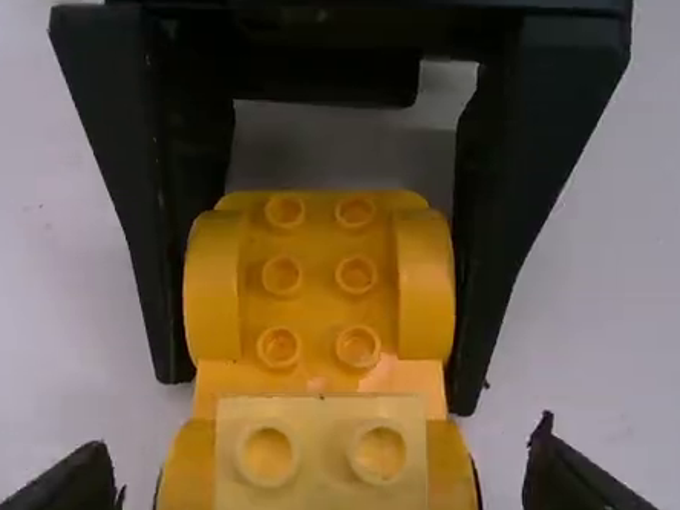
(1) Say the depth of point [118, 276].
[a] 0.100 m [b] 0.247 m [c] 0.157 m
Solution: c
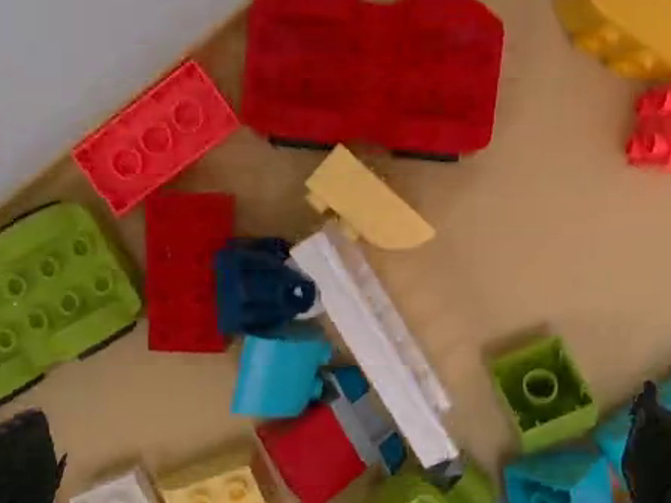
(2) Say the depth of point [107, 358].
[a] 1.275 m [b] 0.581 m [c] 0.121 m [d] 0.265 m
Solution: d
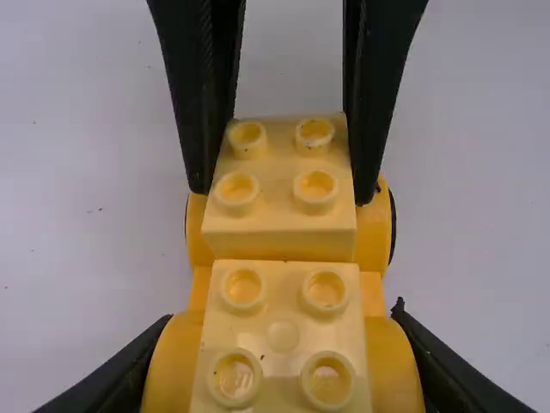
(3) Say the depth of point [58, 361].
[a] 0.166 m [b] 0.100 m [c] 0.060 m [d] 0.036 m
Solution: b
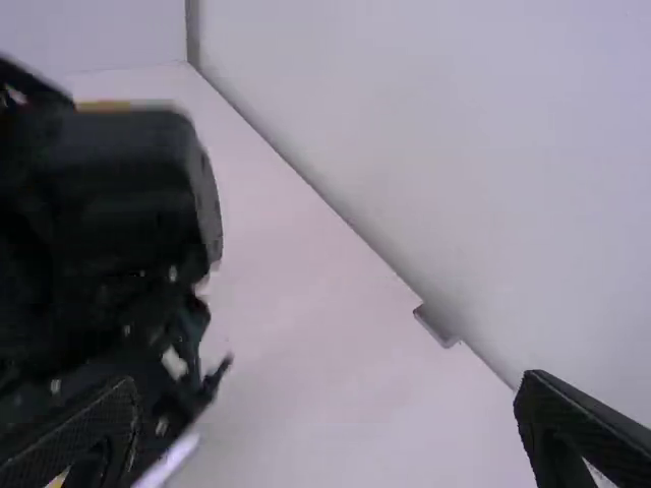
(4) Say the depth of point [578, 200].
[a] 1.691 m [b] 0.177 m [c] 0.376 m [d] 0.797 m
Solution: c
